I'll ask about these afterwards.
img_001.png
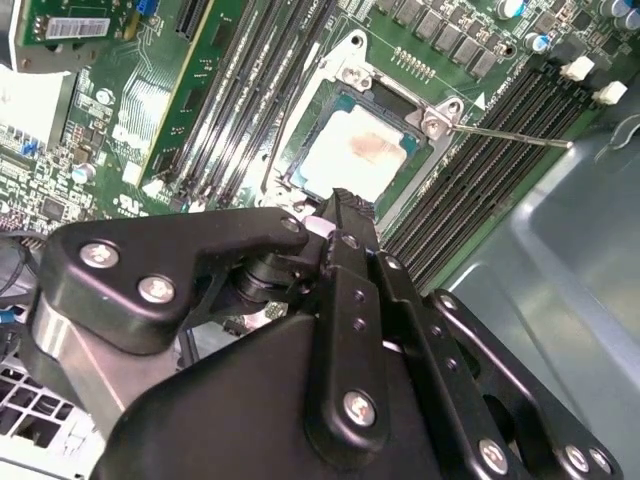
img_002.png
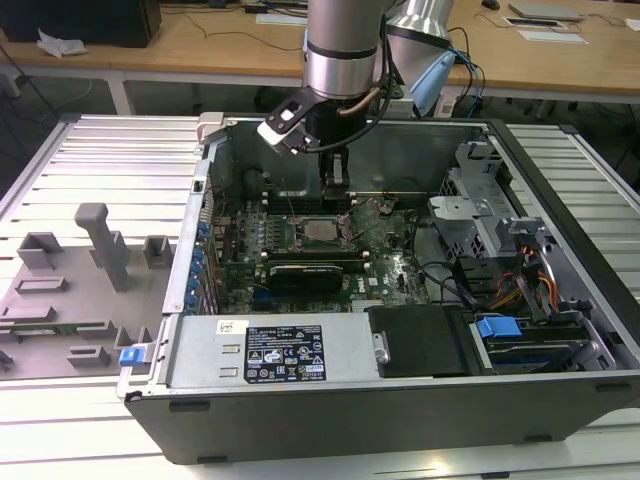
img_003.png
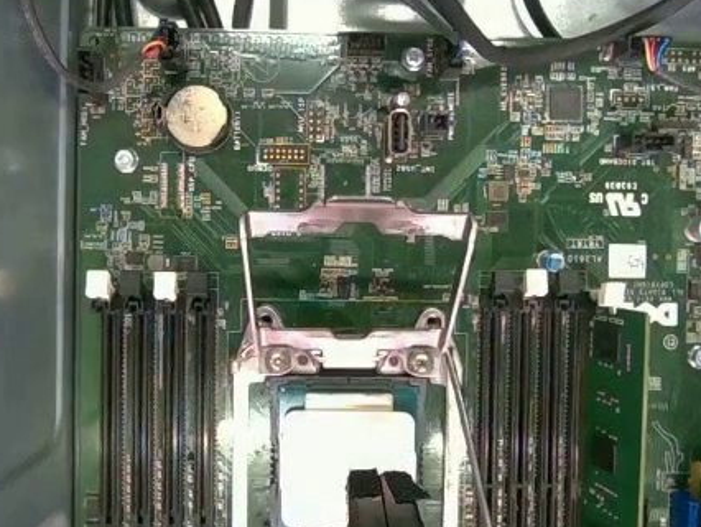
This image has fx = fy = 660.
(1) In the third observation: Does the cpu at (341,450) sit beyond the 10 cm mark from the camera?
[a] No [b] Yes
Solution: b
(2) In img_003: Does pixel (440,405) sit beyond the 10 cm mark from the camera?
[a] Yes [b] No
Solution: a
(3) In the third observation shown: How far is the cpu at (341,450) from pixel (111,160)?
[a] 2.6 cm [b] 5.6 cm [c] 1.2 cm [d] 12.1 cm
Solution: d
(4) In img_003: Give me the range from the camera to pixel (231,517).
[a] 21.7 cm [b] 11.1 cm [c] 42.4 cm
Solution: a
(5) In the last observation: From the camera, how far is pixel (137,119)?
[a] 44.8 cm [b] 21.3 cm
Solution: b
